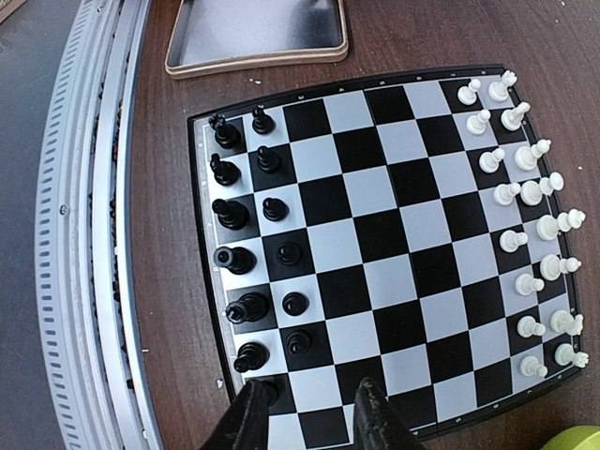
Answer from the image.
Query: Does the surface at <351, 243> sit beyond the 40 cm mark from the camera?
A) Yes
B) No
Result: B) No
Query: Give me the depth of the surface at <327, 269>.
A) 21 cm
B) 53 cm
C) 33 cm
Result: A) 21 cm
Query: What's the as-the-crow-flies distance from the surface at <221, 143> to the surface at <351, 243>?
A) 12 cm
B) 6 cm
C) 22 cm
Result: A) 12 cm
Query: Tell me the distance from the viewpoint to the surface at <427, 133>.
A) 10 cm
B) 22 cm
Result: B) 22 cm
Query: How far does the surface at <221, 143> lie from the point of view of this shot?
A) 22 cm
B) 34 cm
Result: A) 22 cm
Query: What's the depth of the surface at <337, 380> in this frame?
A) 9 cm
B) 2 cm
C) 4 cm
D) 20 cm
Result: D) 20 cm
